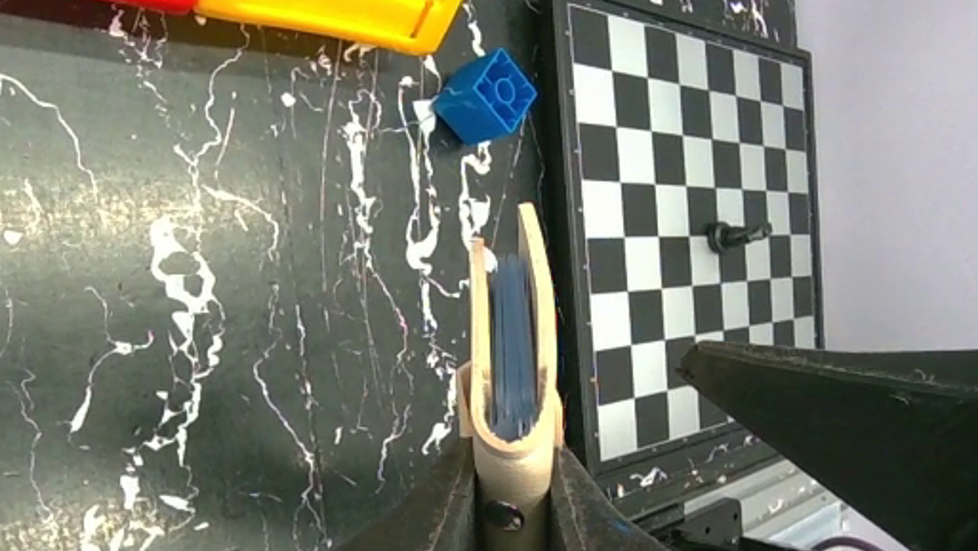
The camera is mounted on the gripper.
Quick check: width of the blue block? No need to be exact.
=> 5 cm
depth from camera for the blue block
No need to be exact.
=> 39 cm
